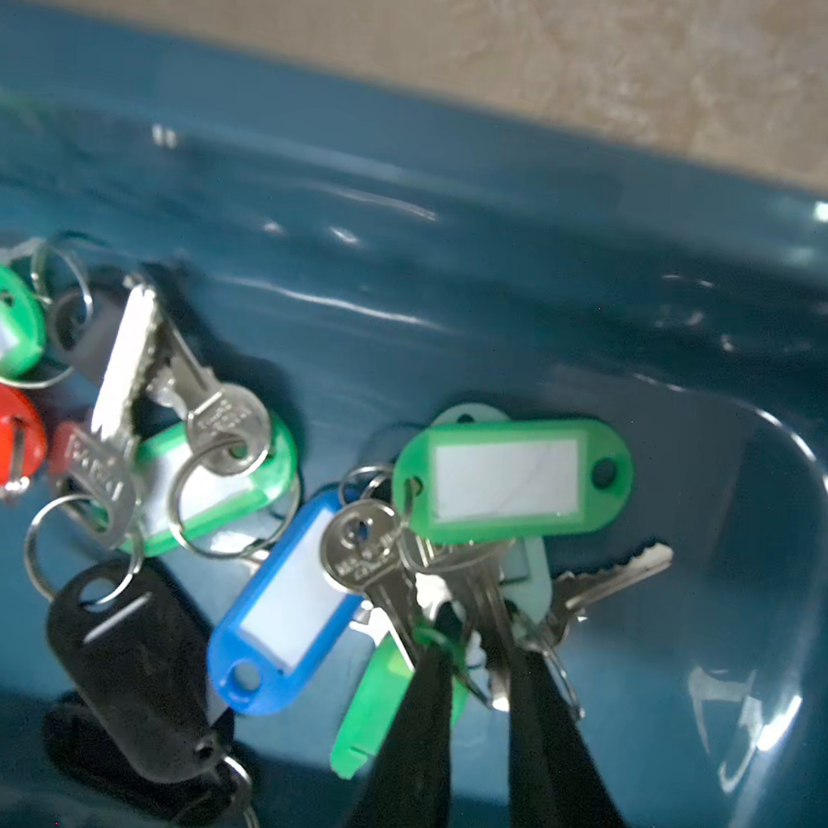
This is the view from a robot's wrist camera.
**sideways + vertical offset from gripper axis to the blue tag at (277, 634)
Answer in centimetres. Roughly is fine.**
4 cm left and 0 cm up

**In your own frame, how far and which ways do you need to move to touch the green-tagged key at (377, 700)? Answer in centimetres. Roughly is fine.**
2 cm left, 1 cm down and 1 cm forward

